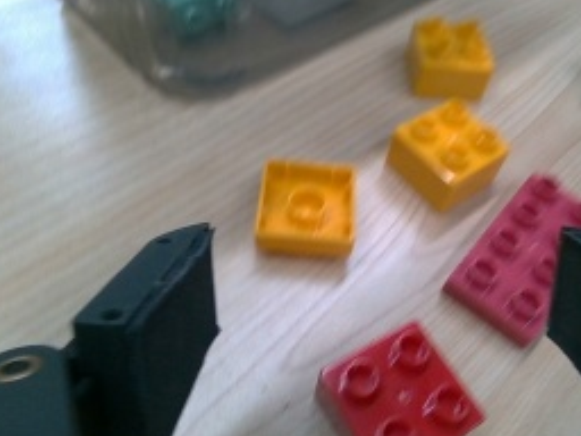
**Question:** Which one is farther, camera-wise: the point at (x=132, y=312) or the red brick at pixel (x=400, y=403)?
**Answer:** I'd go with the red brick at pixel (x=400, y=403).

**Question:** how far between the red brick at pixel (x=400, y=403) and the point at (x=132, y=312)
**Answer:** I'd say 7.8 cm.

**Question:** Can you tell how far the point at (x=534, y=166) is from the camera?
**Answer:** 19.6 cm.

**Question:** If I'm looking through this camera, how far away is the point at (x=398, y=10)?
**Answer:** It's roughly 25.5 cm from the lens.

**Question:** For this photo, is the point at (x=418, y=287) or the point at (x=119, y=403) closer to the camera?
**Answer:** The point at (x=119, y=403) is the nearer one.

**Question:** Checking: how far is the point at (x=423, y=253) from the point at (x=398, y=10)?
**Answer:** My estimate is 14.8 cm.

